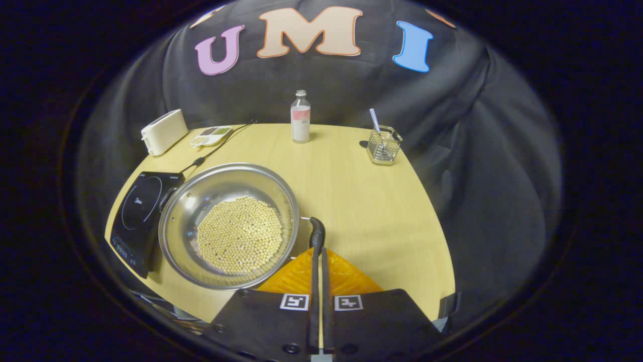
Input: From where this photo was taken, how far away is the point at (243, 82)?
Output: Approximately 48.2 cm.
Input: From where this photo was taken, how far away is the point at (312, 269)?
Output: Approximately 10.3 cm.
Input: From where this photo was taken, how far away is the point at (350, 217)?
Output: Approximately 31.4 cm.
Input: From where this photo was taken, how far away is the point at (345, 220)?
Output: Approximately 30.8 cm.
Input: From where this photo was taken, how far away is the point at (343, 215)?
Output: Approximately 31.6 cm.
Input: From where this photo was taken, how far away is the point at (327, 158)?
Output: Approximately 46.3 cm.
